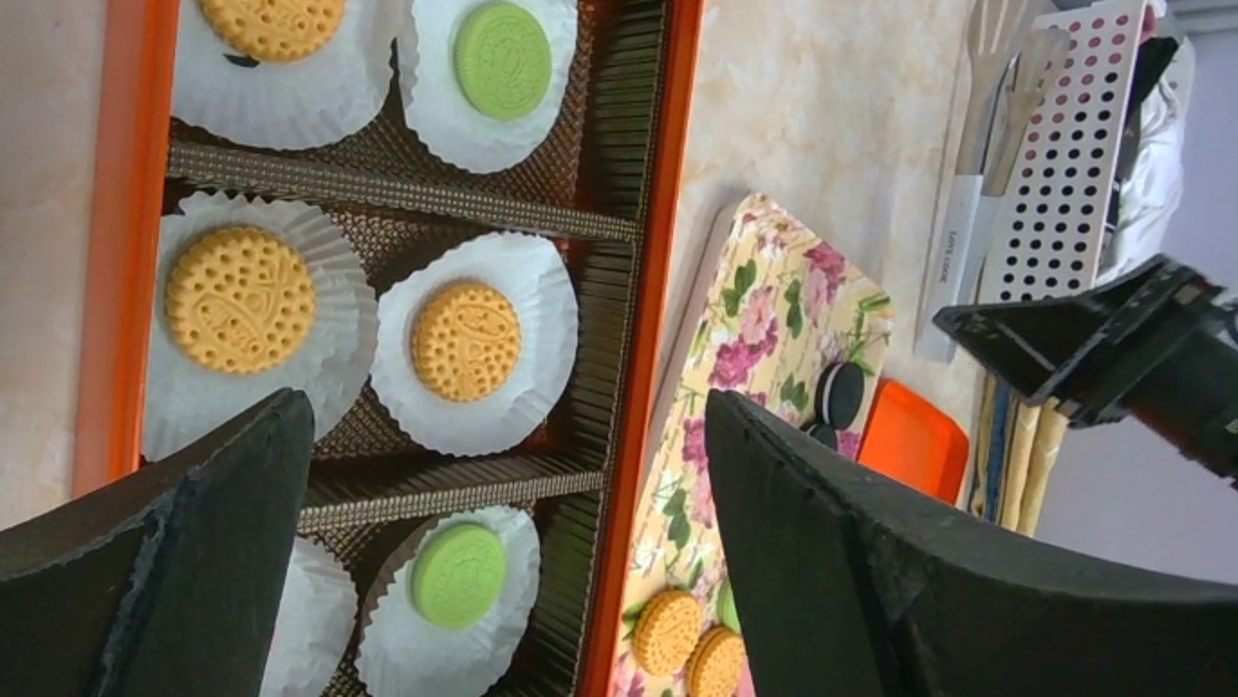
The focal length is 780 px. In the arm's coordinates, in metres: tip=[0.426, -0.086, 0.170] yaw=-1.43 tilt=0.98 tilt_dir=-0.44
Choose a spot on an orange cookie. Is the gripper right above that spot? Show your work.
Orange cookie: pixel (670, 620)
Going straight down, the gripper lands at: (244, 336)
Offset right in the image ≈ 0.236 m
Offset up in the image ≈ -0.177 m
Image right, in the arm's axes = (cos(yaw), sin(yaw)) = (cos(-1.43), sin(-1.43)) = (0.140, -0.990)
Image up, in the arm's axes = (-sin(yaw), cos(yaw)) = (0.990, 0.140)
Move = offset right × image right + offset up × image up = 0.236 × (0.140, -0.990) + (-0.177) × (0.990, 0.140) = (-0.142, -0.258) m
Goal = tip + move = (0.426, -0.086) + (-0.142, -0.258) = (0.284, -0.344) m
Length of the move = √((-0.142)² + (-0.258)²) = 0.294 m
Lined up (within 0.02 m)? 0.294 ≥ 0.02, so no
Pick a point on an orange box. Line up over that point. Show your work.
Orange box: pixel (123, 246)
Going straight down, the gripper lands at: (244, 336)
Offset right in the image ≈ -0.043 m
Offset up in the image ≈ 0.029 m
Image right, in the arm's axes = (cos(yaw), sin(yaw)) = (cos(-1.43), sin(-1.43)) = (0.140, -0.990)
Image up, in the arm's axes = (-sin(yaw), cos(yaw)) = (0.990, 0.140)
Move = offset right × image right + offset up × image up = -0.043 × (0.140, -0.990) + 0.029 × (0.990, 0.140) = (0.023, 0.047) m
Goal = tip + move = (0.426, -0.086) + (0.023, 0.047) = (0.449, -0.039) m
Length of the move = √(0.023² + 0.047²) = 0.052 m
Lined up before moving (within 0.02 m)? 0.052 ≥ 0.02, so no
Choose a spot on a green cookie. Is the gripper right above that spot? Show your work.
Green cookie: pixel (457, 569)
Going straight down, the gripper lands at: (244, 336)
Offset right in the image ≈ 0.091 m
Offset up in the image ≈ -0.107 m
Image right, in the arm's axes = (cos(yaw), sin(yaw)) = (cos(-1.43), sin(-1.43)) = (0.140, -0.990)
Image up, in the arm's axes = (-sin(yaw), cos(yaw)) = (0.990, 0.140)
Move = offset right × image right + offset up × image up = 0.091 × (0.140, -0.990) + (-0.107) × (0.990, 0.140) = (-0.093, -0.105) m
Goal = tip + move = (0.426, -0.086) + (-0.093, -0.105) = (0.333, -0.191) m
Length of the move = √((-0.093)² + (-0.105)²) = 0.140 m
Lined up (within 0.02 m)? 0.140 ≥ 0.02, so no
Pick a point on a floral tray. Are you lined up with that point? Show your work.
Floral tray: pixel (793, 313)
Going straight down, the gripper lands at: (244, 336)
Offset right in the image ≈ 0.349 m
Offset up in the image ≈ -0.015 m (measured parallel to the ground, though from here the point appears above the landing spot)
Image right, in the arm's axes = (cos(yaw), sin(yaw)) = (cos(-1.43), sin(-1.43)) = (0.140, -0.990)
Image up, in the arm's axes = (-sin(yaw), cos(yaw)) = (0.990, 0.140)
Move = offset right × image right + offset up × image up = 0.349 × (0.140, -0.990) + (-0.015) × (0.990, 0.140) = (0.034, -0.348) m
Goal = tip + move = (0.426, -0.086) + (0.034, -0.348) = (0.460, -0.434) m
Length of the move = √(0.034² + (-0.348)²) = 0.350 m
Lined up (within 0.02 m)? 0.350 ≥ 0.02, so no
